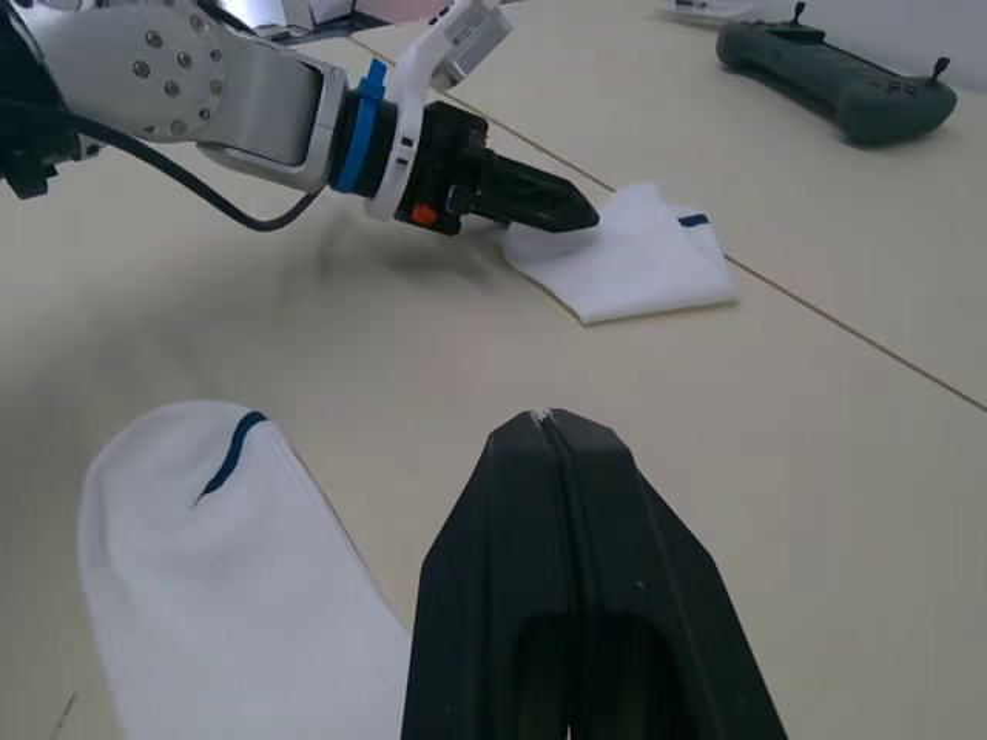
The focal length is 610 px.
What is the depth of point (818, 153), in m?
0.449
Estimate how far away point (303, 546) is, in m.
0.210
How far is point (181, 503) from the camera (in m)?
0.223
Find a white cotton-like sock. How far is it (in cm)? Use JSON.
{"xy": [244, 625], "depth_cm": 19.0}
